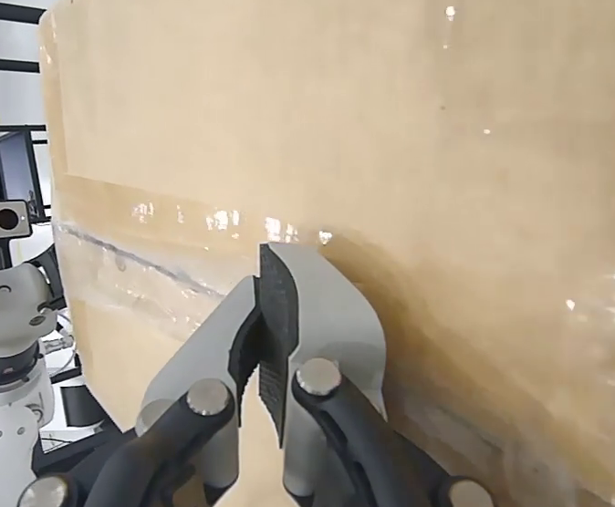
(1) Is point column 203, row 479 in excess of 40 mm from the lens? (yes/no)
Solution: Yes
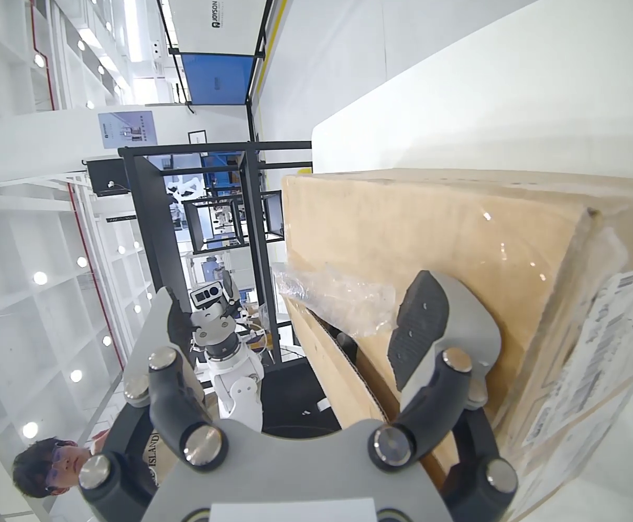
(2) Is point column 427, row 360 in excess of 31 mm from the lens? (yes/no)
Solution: Yes
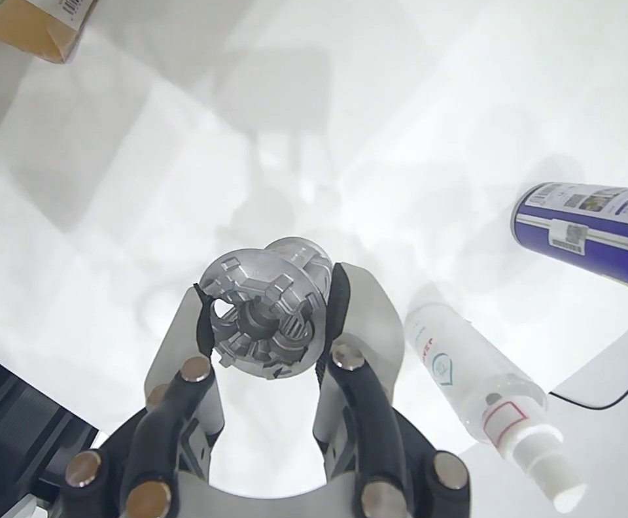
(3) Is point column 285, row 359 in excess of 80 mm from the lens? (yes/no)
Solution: Yes
